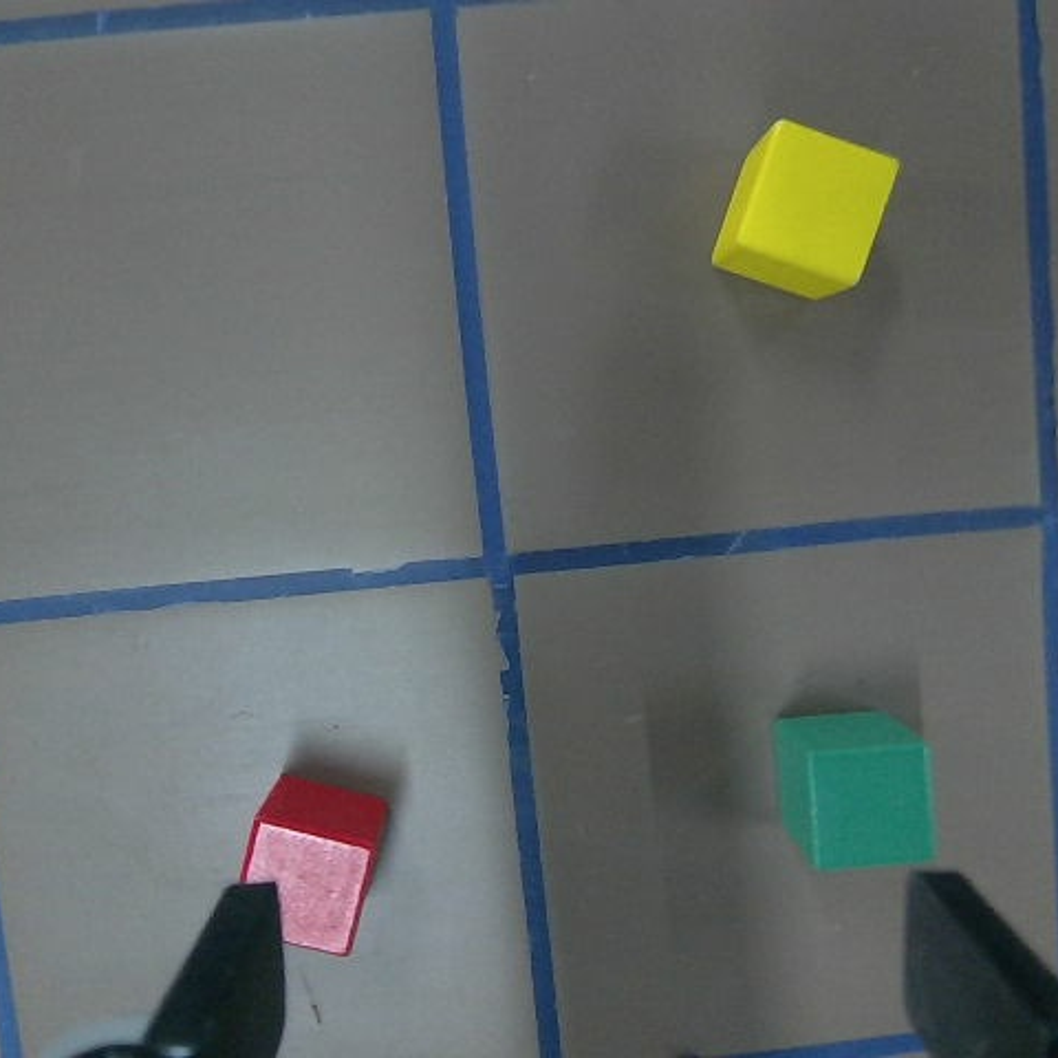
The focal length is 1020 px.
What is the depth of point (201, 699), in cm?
41.6
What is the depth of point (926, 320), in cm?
39.9
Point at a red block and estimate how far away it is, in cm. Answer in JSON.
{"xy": [316, 836], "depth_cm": 39.1}
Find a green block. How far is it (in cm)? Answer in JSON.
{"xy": [856, 770], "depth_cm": 39.0}
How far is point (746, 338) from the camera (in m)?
0.399
